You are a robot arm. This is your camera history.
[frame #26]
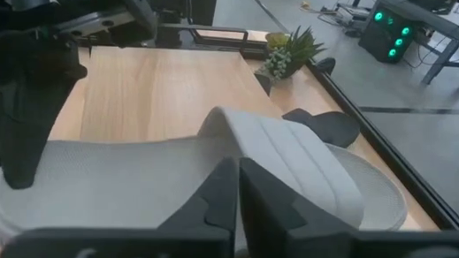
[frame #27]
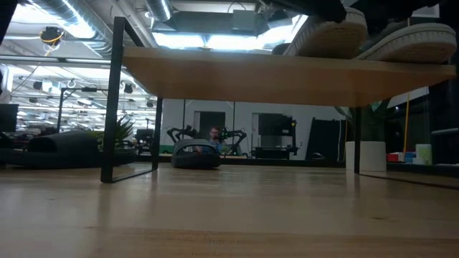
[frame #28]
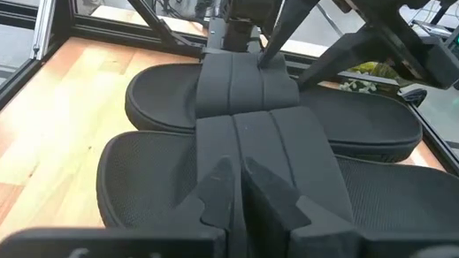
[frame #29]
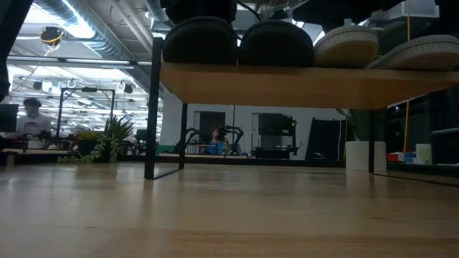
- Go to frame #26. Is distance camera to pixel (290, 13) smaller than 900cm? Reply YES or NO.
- YES
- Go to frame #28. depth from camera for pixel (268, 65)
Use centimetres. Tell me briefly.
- 22.9cm from the camera.
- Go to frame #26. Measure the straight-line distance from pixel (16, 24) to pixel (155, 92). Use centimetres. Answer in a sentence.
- My estimate is 15.2cm.
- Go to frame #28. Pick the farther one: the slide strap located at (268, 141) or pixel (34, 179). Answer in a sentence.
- Pixel (34, 179) is further.
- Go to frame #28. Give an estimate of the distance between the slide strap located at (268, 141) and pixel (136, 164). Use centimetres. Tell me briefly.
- 7.7cm
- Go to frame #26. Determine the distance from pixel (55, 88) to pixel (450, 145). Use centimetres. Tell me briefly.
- About 287.7cm.
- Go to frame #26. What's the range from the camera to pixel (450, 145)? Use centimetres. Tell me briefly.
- Estimated at 237.3cm.
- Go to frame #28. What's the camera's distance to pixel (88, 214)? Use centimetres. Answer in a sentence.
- It's roughly 30.7cm from the lens.
